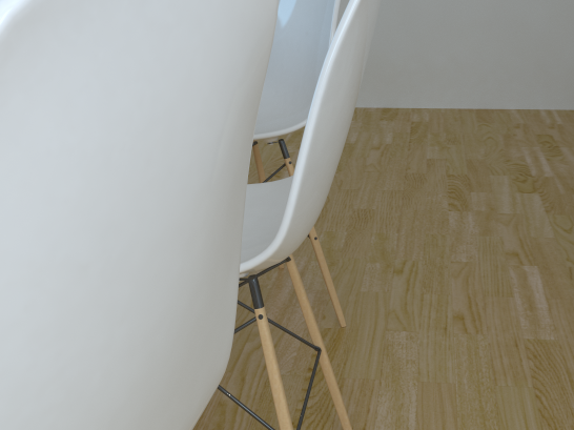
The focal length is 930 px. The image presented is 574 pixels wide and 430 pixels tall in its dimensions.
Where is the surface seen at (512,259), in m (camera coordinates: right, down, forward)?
(0.62, 0.12, 2.57)

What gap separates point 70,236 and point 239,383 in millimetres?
1483

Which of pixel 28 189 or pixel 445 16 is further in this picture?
pixel 445 16

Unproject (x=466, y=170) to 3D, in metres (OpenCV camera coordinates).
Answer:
(0.67, -0.16, 3.45)

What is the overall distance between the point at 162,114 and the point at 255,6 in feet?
0.37

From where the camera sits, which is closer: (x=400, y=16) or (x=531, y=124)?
(x=531, y=124)

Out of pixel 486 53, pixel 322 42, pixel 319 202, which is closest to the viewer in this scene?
pixel 319 202

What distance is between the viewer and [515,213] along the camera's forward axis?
295 centimetres

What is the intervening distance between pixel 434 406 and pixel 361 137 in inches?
90.2

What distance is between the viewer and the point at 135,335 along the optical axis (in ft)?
1.94

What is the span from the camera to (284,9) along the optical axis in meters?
2.28

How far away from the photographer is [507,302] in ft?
7.53

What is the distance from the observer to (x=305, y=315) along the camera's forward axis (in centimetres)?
159

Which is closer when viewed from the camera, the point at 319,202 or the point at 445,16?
the point at 319,202

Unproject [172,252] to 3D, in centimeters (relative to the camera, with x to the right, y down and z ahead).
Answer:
(-7, 2, 60)

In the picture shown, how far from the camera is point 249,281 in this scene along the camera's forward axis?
131 cm

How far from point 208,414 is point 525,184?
1803mm

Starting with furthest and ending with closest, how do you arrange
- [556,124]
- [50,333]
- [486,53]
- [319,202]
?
[486,53], [556,124], [319,202], [50,333]

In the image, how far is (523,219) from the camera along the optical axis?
114 inches

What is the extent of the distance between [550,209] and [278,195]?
5.48 ft

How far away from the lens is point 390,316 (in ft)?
7.32

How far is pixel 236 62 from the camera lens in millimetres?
585

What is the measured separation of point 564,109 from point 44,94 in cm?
432
